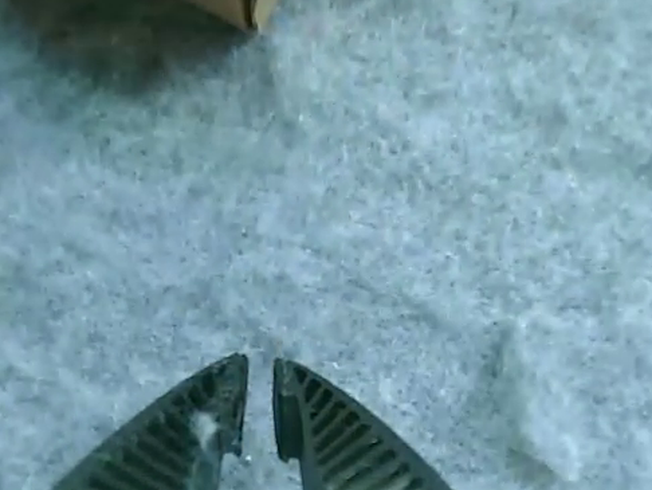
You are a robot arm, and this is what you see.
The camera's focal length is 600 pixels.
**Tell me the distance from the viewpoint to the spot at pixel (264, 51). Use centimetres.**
14.3

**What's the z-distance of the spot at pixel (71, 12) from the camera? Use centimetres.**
14.1

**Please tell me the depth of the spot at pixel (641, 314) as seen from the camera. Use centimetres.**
14.1

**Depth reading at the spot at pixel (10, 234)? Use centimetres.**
13.2

